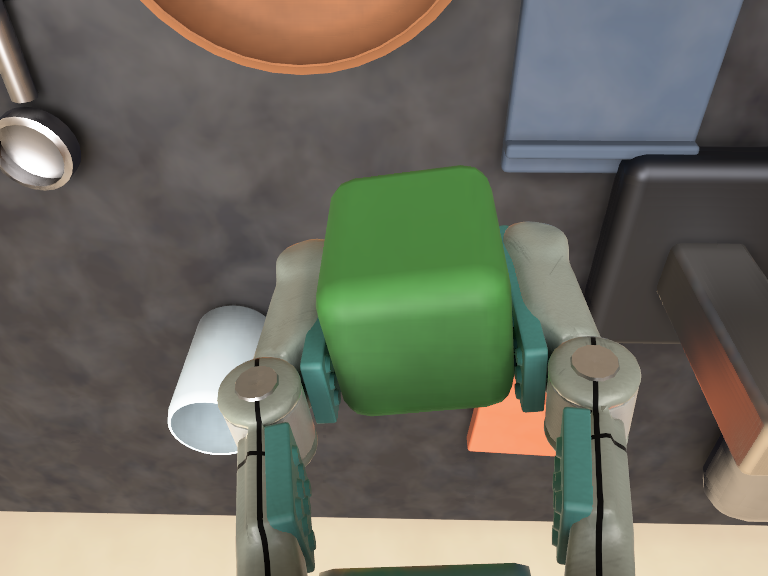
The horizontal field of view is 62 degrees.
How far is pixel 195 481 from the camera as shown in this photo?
2.253ft

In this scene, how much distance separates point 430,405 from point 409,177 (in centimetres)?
3.9

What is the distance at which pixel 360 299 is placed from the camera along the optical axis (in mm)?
90

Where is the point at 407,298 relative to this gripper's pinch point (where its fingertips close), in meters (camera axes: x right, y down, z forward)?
(-0.004, 0.000, -0.031)

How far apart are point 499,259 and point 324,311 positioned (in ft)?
0.087

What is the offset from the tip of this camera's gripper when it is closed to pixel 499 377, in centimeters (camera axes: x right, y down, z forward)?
(1.1, 1.2, -2.1)

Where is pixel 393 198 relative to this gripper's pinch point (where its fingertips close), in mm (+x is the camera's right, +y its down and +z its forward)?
(-6, -17, -14)

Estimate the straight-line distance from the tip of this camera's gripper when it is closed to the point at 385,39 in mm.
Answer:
263

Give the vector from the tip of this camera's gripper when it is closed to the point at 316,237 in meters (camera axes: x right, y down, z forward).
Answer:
(-0.057, -0.039, 0.351)

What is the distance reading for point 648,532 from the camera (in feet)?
3.181

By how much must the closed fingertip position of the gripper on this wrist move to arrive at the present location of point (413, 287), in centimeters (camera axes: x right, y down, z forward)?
(-0.3, -0.2, -3.1)

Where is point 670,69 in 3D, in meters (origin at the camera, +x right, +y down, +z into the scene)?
(0.167, -0.127, 0.371)

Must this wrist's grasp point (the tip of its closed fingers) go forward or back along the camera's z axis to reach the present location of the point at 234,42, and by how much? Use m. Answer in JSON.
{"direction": "forward", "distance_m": 0.230}

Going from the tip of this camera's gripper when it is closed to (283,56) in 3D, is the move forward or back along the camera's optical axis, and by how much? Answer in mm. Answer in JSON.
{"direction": "forward", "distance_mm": 233}

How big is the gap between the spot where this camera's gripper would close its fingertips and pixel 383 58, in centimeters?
29.7

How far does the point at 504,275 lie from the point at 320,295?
27mm

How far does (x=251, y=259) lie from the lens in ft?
1.593

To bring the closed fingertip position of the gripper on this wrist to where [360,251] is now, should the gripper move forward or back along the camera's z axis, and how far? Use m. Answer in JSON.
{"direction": "back", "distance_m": 0.024}

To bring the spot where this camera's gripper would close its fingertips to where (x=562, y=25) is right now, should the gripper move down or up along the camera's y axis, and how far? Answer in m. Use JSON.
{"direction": "up", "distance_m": 0.148}

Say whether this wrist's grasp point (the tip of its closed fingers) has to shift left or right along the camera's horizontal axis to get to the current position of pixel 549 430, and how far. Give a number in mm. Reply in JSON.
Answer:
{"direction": "right", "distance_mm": 19}
